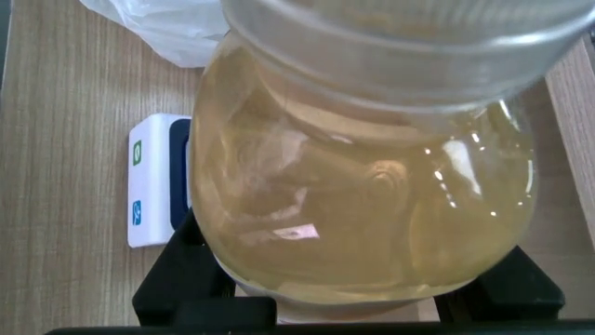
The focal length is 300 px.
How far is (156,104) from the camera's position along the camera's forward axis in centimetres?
27.2

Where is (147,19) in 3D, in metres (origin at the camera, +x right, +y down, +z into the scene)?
(-0.111, -0.109, 0.224)

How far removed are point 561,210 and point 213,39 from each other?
31.6 cm

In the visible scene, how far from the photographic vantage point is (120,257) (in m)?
0.230

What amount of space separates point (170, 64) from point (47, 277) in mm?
198

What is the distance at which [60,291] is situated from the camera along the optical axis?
204 mm

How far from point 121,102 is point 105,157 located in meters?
0.049

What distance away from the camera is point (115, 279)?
0.225 meters

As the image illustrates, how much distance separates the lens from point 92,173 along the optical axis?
0.756 feet

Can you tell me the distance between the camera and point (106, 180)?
0.235 meters

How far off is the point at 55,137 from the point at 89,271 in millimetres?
101

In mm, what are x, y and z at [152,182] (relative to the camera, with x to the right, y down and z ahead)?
(-101, 12, 210)

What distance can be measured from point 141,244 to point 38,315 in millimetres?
74

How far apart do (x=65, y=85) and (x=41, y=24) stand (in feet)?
0.160

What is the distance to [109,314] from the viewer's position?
0.714 feet

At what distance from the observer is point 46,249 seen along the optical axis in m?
0.204

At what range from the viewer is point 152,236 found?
203mm

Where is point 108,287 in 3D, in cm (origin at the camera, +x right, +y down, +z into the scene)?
(-13.9, 9.0, 22.1)
